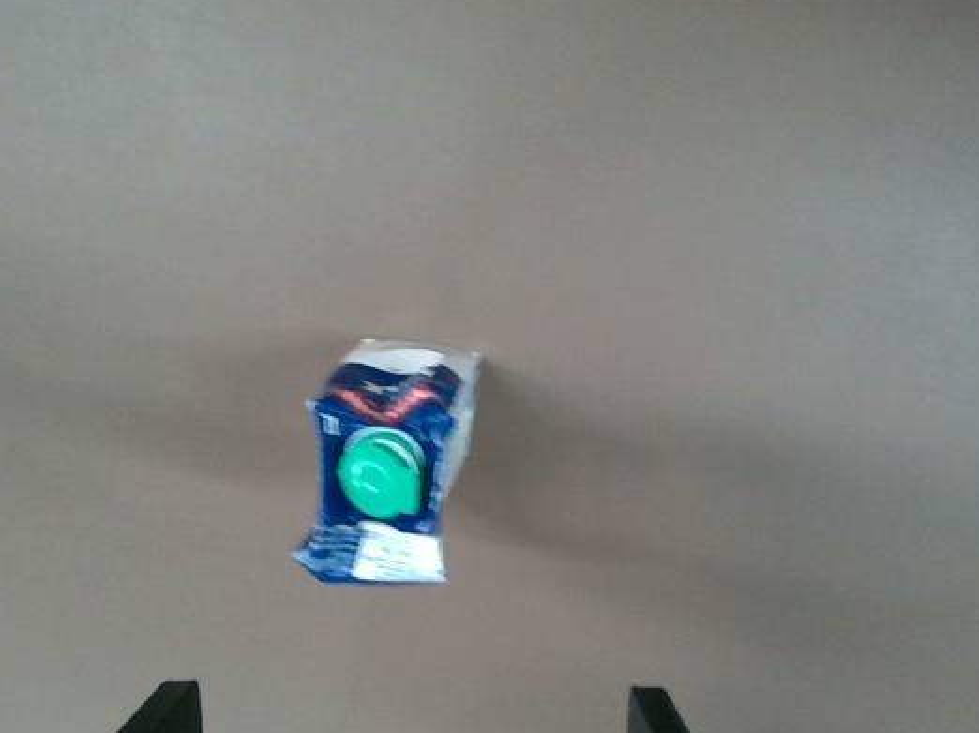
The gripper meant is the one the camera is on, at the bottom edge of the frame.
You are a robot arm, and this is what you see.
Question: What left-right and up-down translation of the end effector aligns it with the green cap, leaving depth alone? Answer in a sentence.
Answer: Getting the TCP in line with the green cap takes 2.3 cm to the left and 3.4 cm up.

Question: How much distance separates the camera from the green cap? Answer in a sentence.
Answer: The green cap has a depth from the camera of 28.1 cm.

